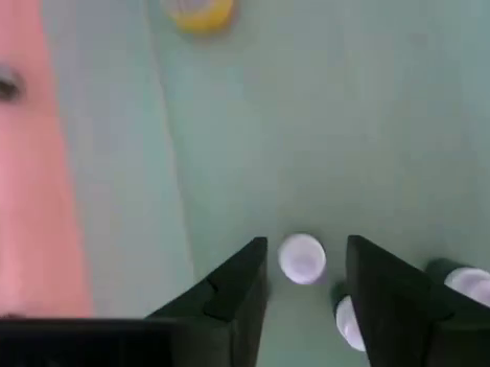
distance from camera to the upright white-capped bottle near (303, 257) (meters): 0.14
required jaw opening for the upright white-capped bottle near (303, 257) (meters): 0.02
